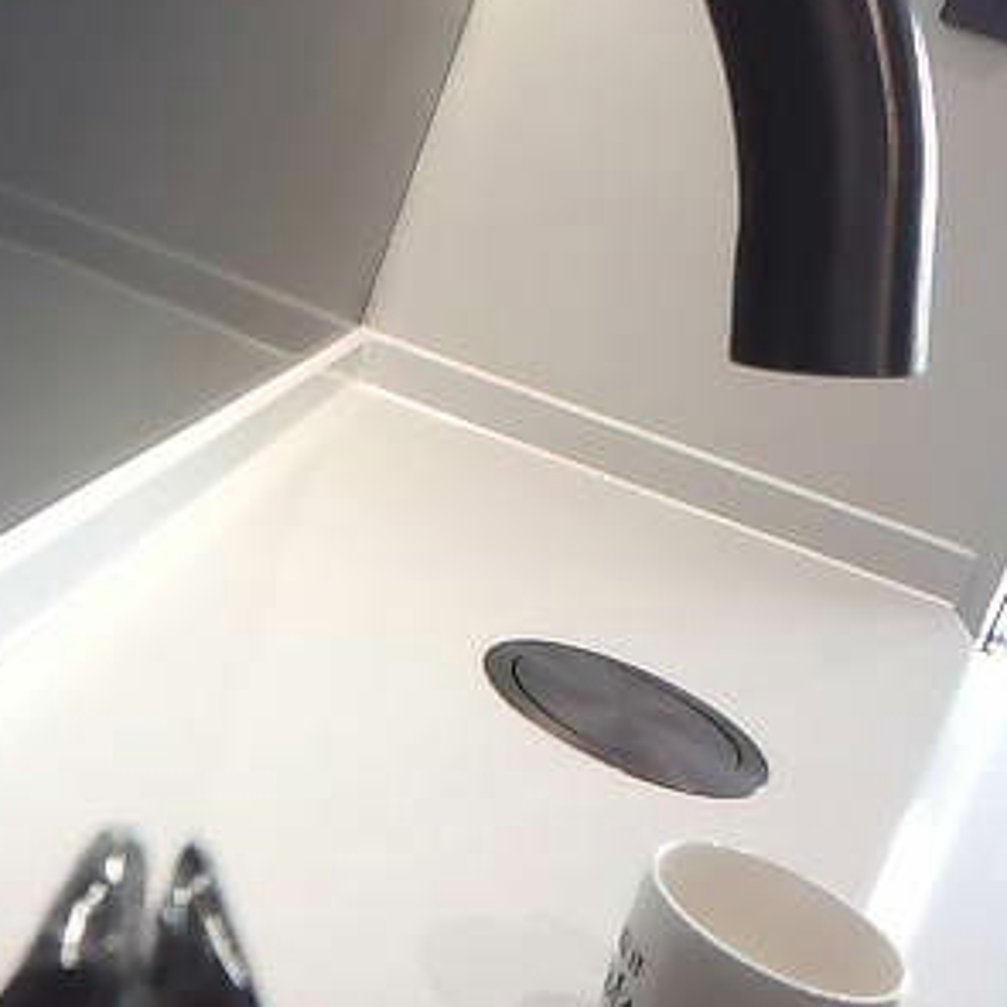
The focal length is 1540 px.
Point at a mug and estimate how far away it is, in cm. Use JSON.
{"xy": [739, 981], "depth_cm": 47.9}
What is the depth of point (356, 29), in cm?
104.5
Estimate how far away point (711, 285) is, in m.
1.355
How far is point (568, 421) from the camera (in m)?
1.399
